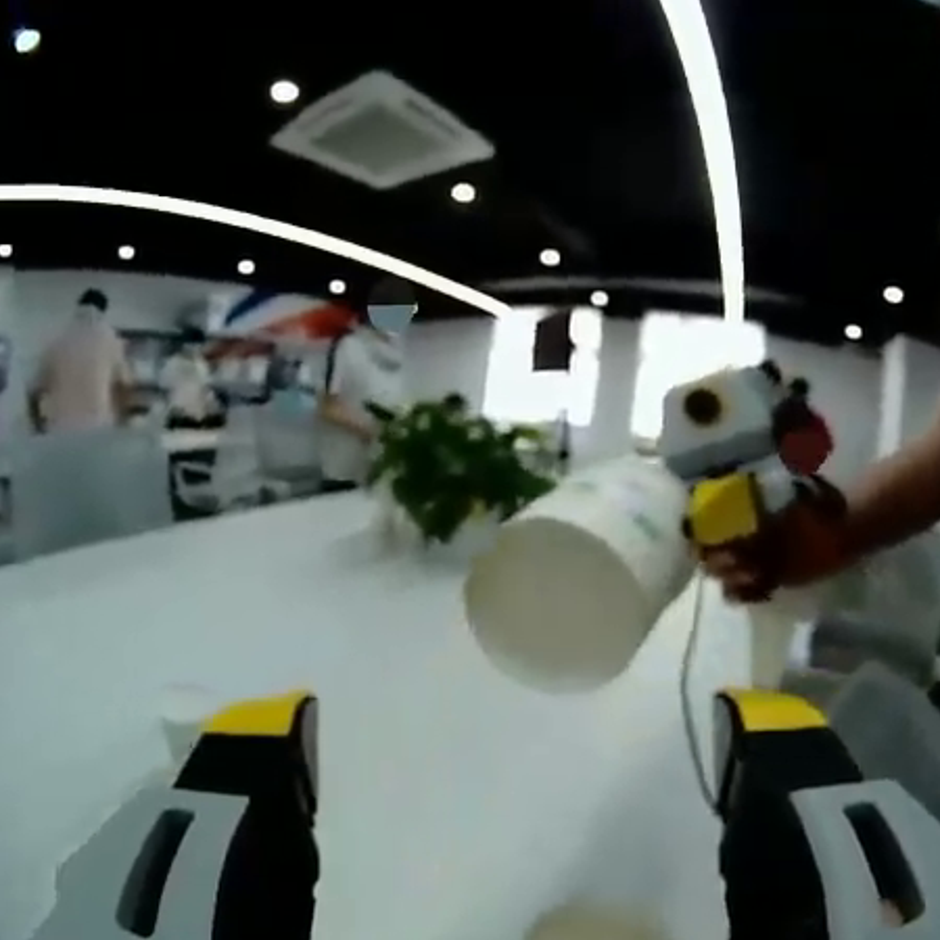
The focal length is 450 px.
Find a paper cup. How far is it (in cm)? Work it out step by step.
Location: (577, 579)
Endpoints: (513, 520), (654, 621)
Span in pixels = √((654 − 513)² + (621 − 520)²) = 173 px
Actual span ≈ 4.7 cm
Distance = focal length × actual span / span in pixels = 450 × 4.7 / 173 = 12.2 cm
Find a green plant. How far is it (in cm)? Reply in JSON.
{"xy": [452, 466], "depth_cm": 75.8}
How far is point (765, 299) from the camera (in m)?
3.846
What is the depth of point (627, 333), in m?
5.099
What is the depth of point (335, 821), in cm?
26.8
